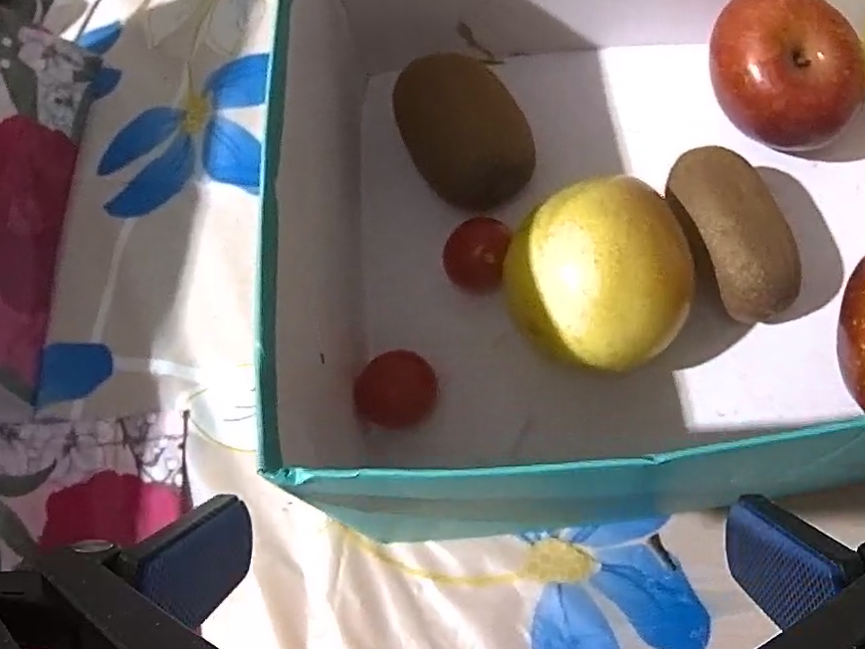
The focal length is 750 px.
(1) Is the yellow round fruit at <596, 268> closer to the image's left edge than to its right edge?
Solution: no
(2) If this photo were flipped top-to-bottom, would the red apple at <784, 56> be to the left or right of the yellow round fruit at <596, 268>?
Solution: right
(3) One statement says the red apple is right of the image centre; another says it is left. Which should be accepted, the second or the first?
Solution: the first
